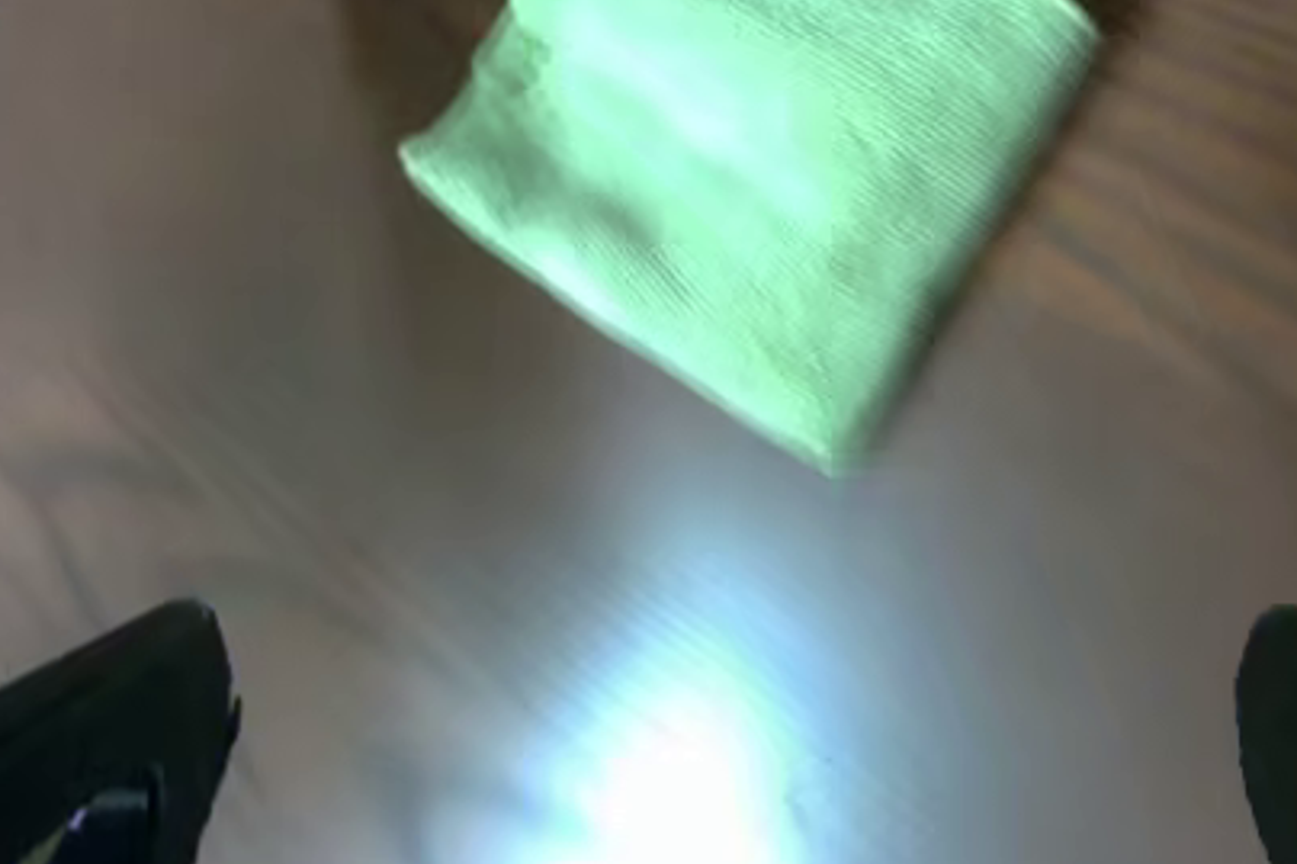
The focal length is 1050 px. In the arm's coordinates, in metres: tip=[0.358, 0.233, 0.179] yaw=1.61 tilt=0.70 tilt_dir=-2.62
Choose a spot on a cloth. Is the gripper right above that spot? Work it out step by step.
Cloth: pixel (739, 133)
Where the gripper would land: (991, 560)
Gap right in the picture: about -0.052 m
Gap up in the picture: about 0.107 m
Picture right, in the arm's axes = (cos(yaw), sin(yaw)) = (cos(1.61), sin(1.61)) = (-0.039, 0.999)
Picture up, in the arm's axes = (-sin(yaw), cos(yaw)) = (-0.999, -0.039)
Move = gap right * picture right + gap up * picture up = -0.052 * (-0.039, 0.999) + 0.107 * (-0.999, -0.039) = (-0.105, -0.056) m
Goal = tip + move = (0.358, 0.233) + (-0.105, -0.056) = (0.253, 0.177) m
Distance to move = sqrt((-0.105)^2 + (-0.056)^2) = 0.119 m
Lined up (within 0.02 m)? 0.119 >= 0.02, so no
